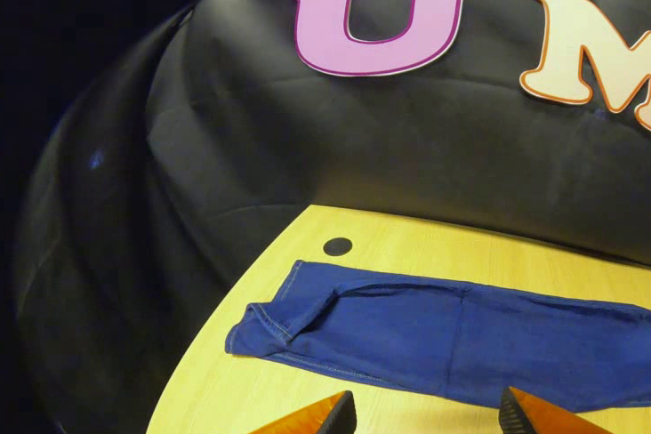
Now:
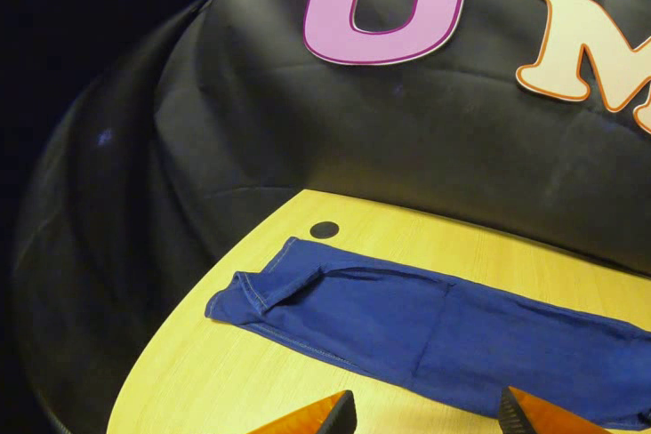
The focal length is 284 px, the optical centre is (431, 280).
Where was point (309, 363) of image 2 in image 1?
[341, 384]
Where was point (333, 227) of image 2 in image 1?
[346, 243]
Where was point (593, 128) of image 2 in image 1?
[597, 130]
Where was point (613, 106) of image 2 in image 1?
[615, 107]
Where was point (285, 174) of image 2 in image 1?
[290, 191]
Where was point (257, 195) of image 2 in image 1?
[263, 213]
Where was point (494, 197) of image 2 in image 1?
[504, 203]
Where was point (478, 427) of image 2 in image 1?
hidden
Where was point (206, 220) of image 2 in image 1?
[214, 243]
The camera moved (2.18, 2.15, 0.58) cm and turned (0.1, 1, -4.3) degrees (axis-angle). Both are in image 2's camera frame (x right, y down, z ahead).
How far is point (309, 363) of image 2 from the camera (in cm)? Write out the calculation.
In image 1: (341, 384)
Lens distortion: too large to triangulate
Estimated depth ≈ 30.6 cm
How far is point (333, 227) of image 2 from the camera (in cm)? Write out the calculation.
In image 1: (346, 243)
Lens distortion: too large to triangulate
Estimated depth ≈ 50.9 cm
